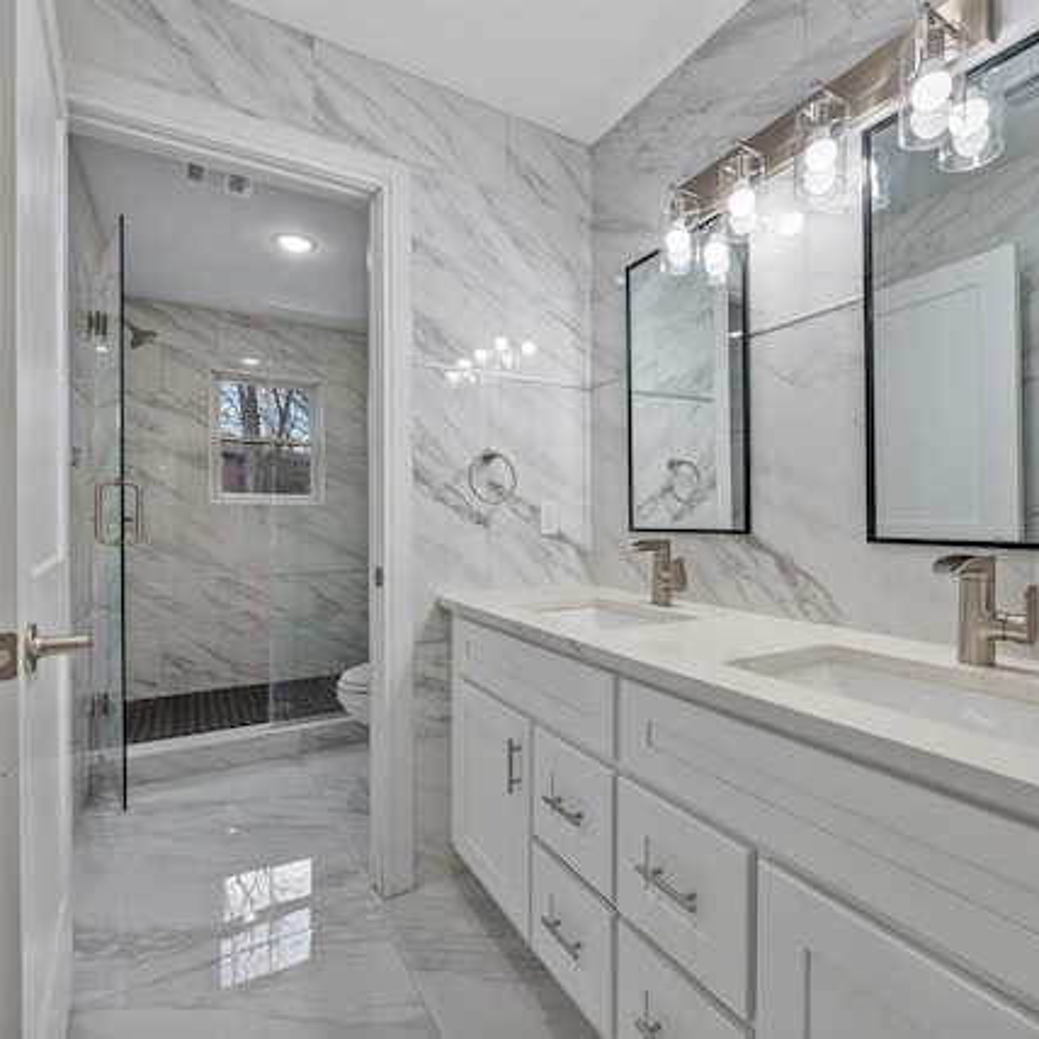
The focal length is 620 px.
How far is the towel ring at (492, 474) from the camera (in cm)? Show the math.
Opposite edges: (492, 449), (492, 506)
Real size ≈ 18.3 cm
Size in the image = 506 - 449 = 57 px
Distance = focal length * real size / size in the image = 620 * 18.3 / 57 = 199.1 cm
